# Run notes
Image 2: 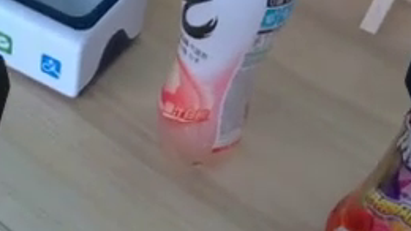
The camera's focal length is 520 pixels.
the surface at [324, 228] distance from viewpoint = 377 millimeters.
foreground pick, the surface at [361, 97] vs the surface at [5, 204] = The surface at [5, 204].
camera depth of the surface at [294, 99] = 465 millimeters.
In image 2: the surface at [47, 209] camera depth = 341 millimeters.
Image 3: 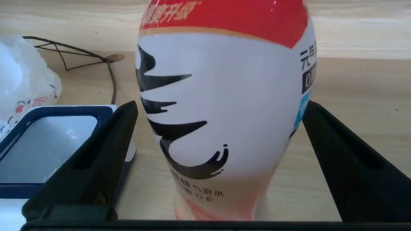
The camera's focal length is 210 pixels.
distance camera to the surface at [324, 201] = 191 millimeters.
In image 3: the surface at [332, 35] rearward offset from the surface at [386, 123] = 99 millimeters.
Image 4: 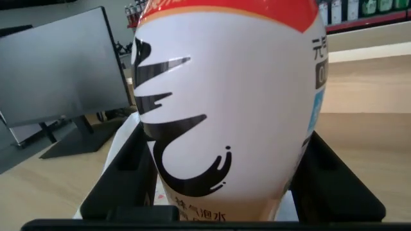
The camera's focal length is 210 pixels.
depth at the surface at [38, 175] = 605 millimeters.
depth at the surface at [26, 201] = 503 millimeters.
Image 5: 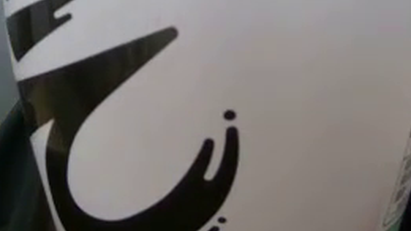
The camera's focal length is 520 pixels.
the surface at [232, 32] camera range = 61 millimeters.
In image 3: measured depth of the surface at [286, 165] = 224 millimeters.
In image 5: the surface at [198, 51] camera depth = 63 millimeters.
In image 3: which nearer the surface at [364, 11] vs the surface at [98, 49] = The surface at [364, 11].
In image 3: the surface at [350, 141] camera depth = 86 millimeters.
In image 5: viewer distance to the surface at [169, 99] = 65 millimeters.
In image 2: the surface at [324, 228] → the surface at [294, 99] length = 129 millimeters.
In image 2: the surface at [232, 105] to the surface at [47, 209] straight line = 140 millimeters.
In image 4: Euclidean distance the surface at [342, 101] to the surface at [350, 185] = 489 millimeters.
